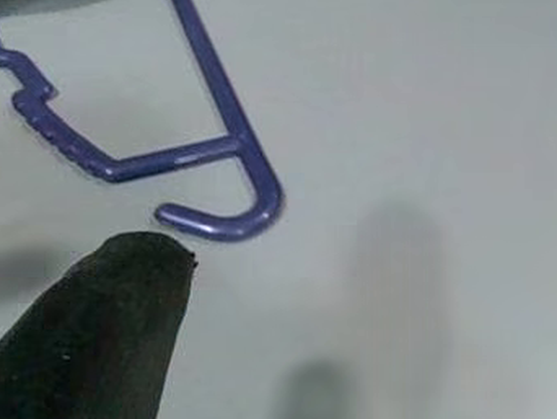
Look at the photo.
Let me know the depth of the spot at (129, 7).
approximately 26.6 centimetres

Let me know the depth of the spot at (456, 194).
approximately 19.7 centimetres

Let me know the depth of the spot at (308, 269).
approximately 18.2 centimetres

